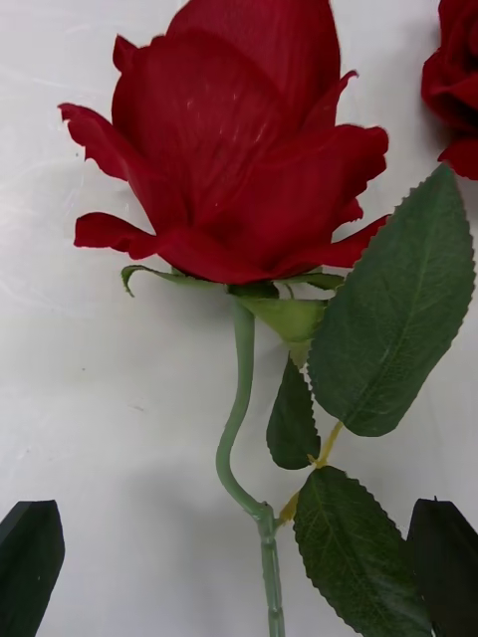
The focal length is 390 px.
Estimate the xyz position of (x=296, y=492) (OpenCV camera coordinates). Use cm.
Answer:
(2.6, 7.6, 16.9)

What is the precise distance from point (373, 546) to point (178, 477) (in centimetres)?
8.3

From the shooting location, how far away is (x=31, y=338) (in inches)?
5.75

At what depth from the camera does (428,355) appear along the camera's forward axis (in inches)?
3.62

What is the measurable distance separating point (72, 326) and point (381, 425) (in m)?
0.113

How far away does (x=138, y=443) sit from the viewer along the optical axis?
0.513ft

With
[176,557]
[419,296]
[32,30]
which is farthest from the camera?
[176,557]

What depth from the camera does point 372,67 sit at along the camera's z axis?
0.505ft

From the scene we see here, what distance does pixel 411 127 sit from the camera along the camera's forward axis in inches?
6.24

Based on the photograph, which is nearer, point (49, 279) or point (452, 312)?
point (452, 312)

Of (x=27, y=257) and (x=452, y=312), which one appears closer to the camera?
(x=452, y=312)

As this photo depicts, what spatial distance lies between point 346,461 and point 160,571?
92 millimetres

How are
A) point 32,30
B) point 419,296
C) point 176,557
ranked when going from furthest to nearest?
point 176,557, point 32,30, point 419,296

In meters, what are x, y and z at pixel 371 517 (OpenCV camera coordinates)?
(0.039, 0.057, 0.111)

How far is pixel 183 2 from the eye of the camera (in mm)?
141

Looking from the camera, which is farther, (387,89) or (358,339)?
(387,89)

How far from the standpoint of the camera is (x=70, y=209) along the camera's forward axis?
0.143m

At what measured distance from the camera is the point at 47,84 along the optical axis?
137mm

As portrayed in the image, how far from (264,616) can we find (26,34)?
0.252 m

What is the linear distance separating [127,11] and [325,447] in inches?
7.19

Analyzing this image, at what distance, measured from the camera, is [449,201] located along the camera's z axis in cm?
8.0

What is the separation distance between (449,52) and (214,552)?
0.215 metres

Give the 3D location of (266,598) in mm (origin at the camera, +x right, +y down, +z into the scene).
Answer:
(13, 126, 173)
